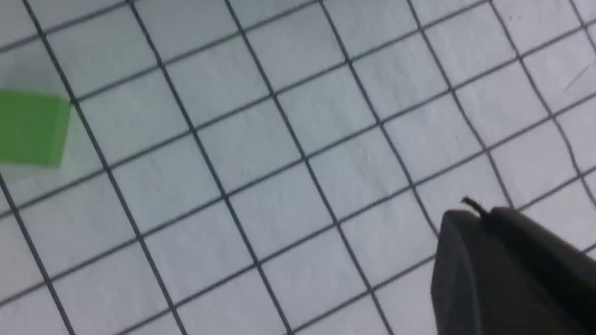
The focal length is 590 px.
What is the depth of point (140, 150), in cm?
30.8
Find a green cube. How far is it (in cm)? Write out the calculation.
Position in the image: (20, 132)
Opposite edges: (15, 163), (24, 92)
Apparent span = √((24 - 15)² + (163 - 92)²) = 72 px
Physical span ≈ 3.2 cm
Depth = focal length · physical span / apparent span = 590 · 3.2 / 72 = 26.2 cm
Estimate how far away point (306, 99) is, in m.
0.33
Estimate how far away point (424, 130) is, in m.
0.33
